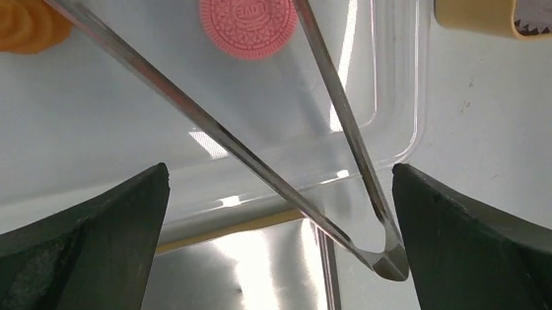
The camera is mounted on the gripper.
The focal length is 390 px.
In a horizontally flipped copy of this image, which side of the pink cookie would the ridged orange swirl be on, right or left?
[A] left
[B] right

B

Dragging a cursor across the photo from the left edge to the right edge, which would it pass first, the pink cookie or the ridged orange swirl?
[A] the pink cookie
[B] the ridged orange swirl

B

